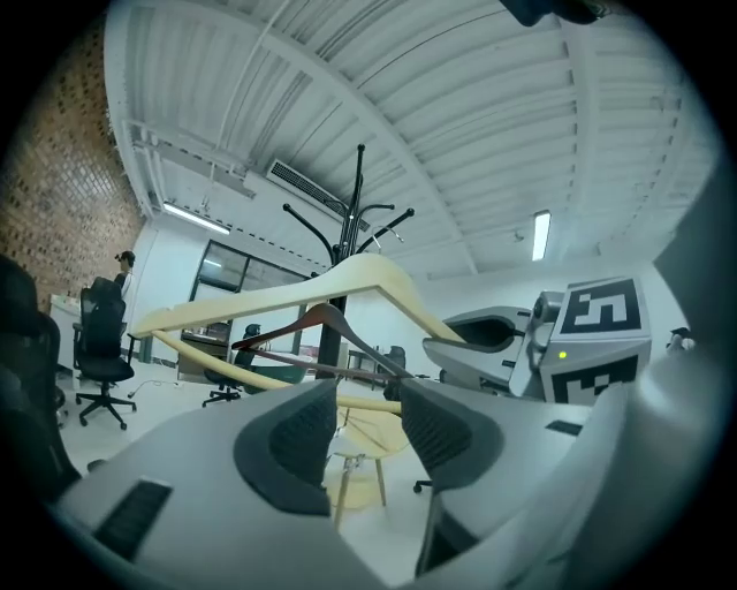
Q: Give me the range from the camera to point (418,180).
A: About 2.1 metres.
Q: does the camera sit more than 0.9 metres from point (375,130)
Write 1 for yes and 0 for no.
A: 1
Q: I need to know which is nearer the camera, point (241,222) or point (355,156).
A: Point (355,156).
Q: how far point (241,222) from point (418,180)
A: About 4.4 metres.
